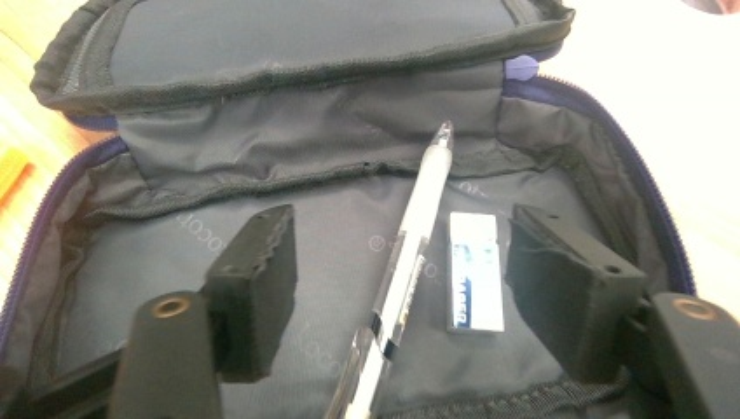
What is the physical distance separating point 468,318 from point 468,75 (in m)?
0.092

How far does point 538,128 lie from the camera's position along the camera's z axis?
0.509 ft

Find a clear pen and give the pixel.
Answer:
(411, 254)

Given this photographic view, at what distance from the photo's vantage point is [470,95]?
153 millimetres

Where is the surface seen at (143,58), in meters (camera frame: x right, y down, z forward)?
(-0.093, -0.062, 0.156)

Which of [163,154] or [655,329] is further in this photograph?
[163,154]

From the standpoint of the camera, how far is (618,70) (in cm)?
19.4

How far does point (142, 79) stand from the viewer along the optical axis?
0.147 meters

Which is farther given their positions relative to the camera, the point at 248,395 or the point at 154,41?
the point at 154,41

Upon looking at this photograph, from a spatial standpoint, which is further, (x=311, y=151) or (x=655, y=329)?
(x=311, y=151)

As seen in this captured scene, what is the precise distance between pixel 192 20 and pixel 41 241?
113 mm

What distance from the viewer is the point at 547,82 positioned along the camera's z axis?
0.147 m

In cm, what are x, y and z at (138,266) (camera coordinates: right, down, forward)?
(-8.6, 2.1, 14.1)

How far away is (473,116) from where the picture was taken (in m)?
0.158

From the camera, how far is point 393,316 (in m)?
0.124

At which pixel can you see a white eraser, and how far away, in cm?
(475, 269), 13.4 cm

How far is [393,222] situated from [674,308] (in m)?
0.098

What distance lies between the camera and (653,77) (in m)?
0.192

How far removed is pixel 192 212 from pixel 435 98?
0.107 metres
